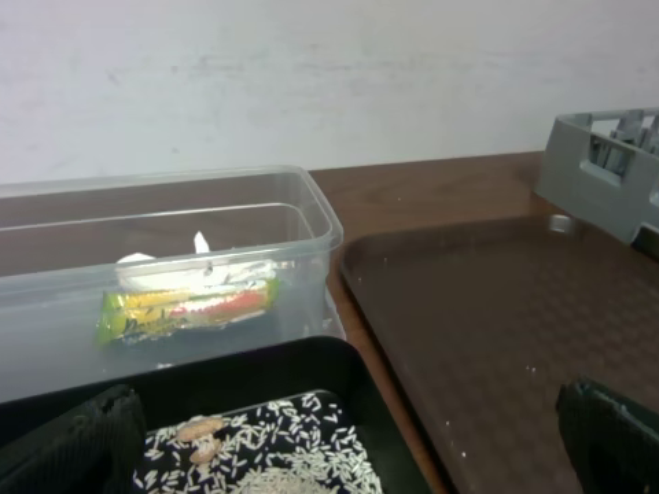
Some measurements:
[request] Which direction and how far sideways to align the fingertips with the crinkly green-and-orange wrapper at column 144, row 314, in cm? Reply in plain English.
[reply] I need to move sideways to line up with the crinkly green-and-orange wrapper at column 144, row 314, and the move is 11.8 centimeters left.
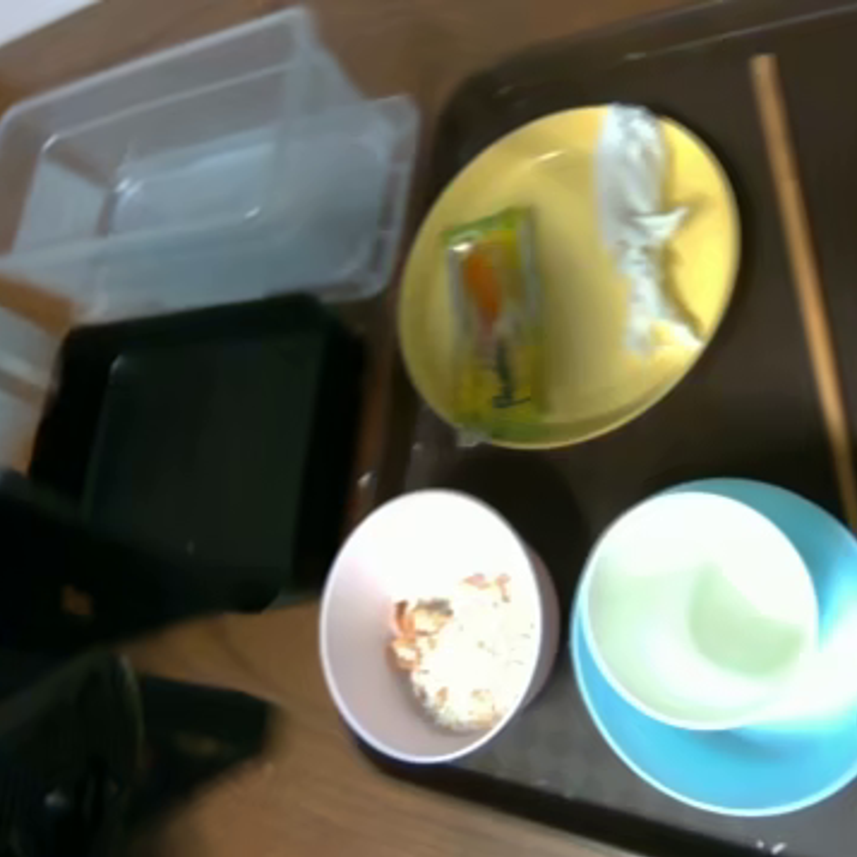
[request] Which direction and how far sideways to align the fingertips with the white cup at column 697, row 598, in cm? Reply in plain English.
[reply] I need to move sideways to line up with the white cup at column 697, row 598, and the move is 8.7 centimeters right.
